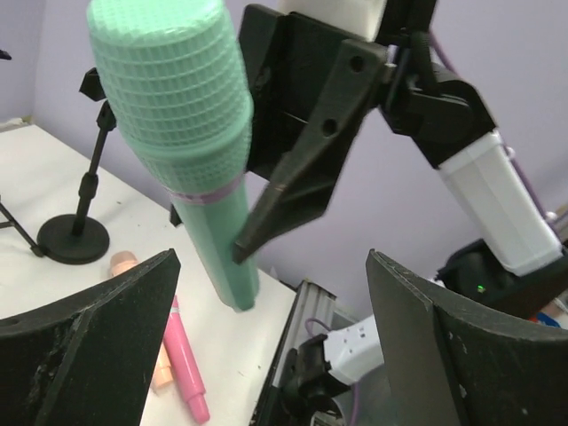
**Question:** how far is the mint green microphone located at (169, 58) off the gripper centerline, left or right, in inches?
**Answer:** I'd say 0.9 in left.

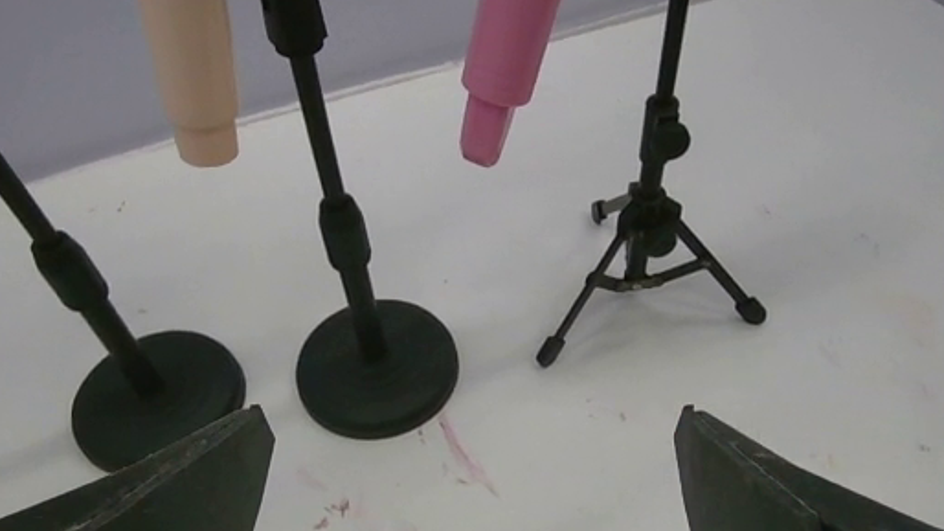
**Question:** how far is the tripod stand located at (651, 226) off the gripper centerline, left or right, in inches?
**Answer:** I'd say 4.0 in right.

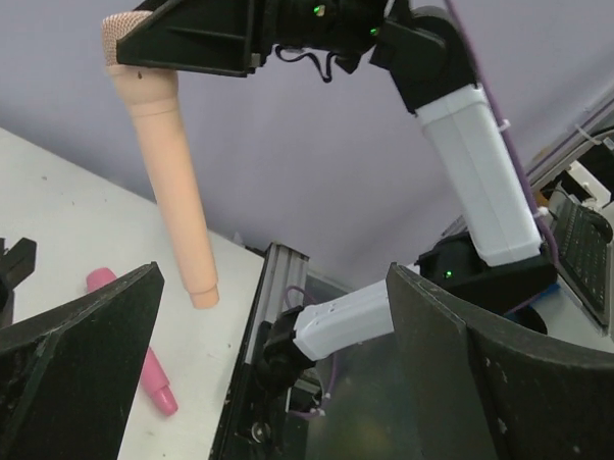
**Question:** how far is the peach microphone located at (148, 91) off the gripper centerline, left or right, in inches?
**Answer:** I'd say 3.4 in left.

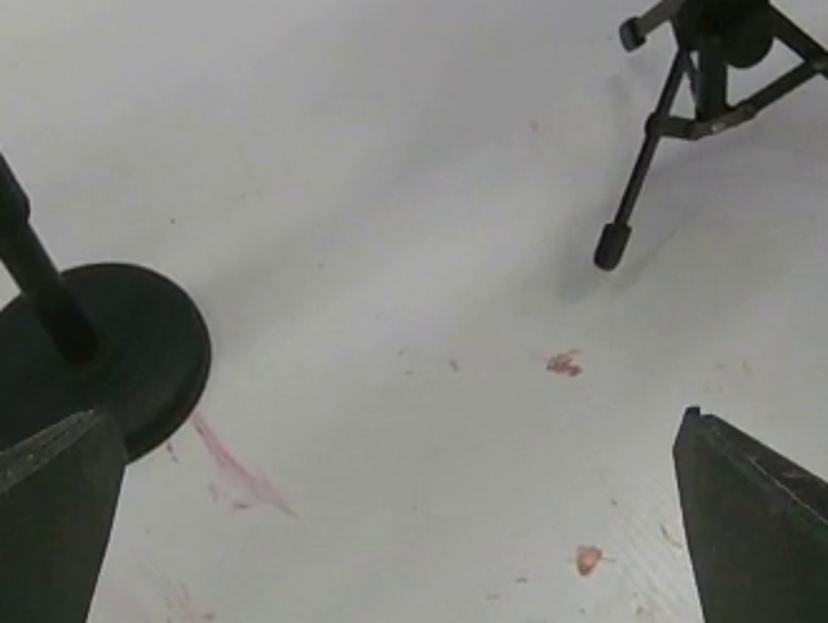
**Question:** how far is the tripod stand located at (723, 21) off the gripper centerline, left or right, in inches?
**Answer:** I'd say 5.0 in right.

